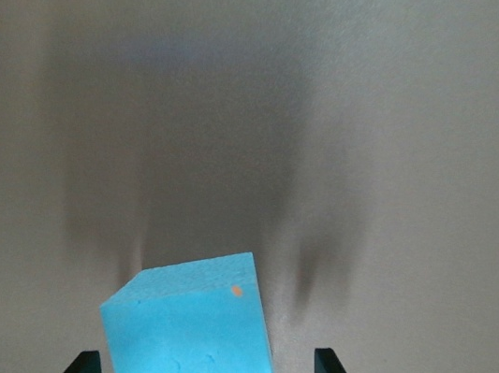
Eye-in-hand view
Q: What two moves in the plane perpendicular to the gripper's axis would put the TCP in line with the blue block? I need it in cm. No need to be exact. Use a full sentence.
A: Relative to where the gripper currently aims, the blue block lies 1 cm to the left and 2 cm up.
Q: How far into the scene is the blue block, counting from the camera? I need it in cm. No need to be exact. Use a full sentence.
A: The blue block sits 13 cm from the camera.
